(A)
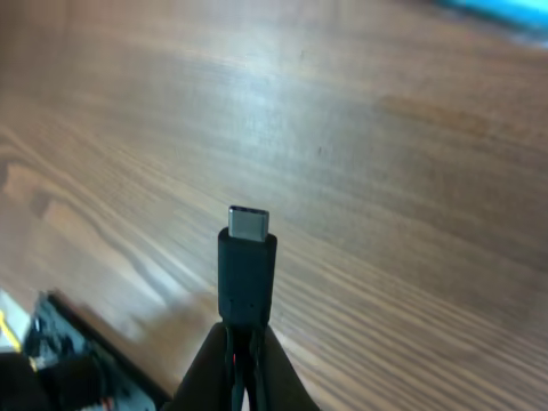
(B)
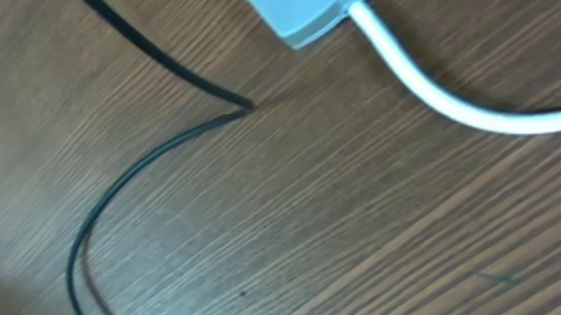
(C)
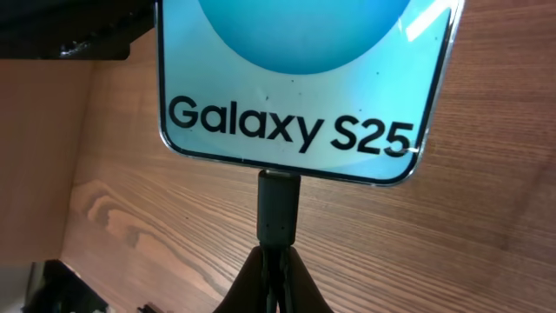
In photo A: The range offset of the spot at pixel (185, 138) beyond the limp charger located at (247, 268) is thirty-two centimetres.
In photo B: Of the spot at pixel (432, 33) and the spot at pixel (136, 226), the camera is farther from the spot at pixel (136, 226).
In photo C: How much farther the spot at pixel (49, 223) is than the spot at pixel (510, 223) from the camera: forty-six centimetres.
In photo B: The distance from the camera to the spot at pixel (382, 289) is twenty-five centimetres.
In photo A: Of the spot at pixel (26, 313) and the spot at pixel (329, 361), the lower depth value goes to the spot at pixel (329, 361).
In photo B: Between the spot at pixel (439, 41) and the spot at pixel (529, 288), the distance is eleven centimetres.
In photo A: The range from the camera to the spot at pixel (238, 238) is nine centimetres.
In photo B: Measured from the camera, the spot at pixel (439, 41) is twenty-four centimetres away.
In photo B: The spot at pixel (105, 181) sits twenty-nine centimetres from the camera.
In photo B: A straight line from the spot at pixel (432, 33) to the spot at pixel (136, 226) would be eighteen centimetres long.
